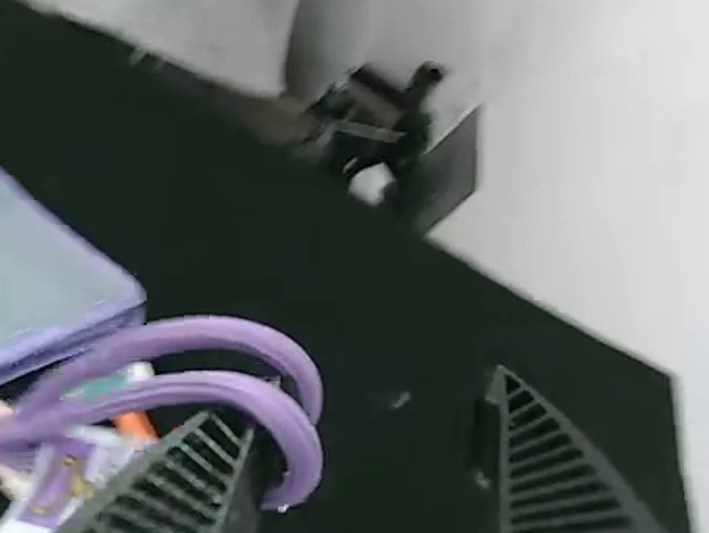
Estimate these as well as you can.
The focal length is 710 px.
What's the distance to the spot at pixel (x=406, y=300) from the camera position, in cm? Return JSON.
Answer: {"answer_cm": 55.8}
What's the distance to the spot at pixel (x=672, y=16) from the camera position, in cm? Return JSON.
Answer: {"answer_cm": 83.0}
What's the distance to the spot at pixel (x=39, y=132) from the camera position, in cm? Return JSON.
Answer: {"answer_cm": 46.1}
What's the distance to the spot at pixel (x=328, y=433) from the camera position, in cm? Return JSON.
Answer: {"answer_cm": 45.9}
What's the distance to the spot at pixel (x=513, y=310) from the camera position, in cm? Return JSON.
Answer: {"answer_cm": 61.9}
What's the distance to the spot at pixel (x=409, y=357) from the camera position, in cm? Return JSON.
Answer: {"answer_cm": 52.9}
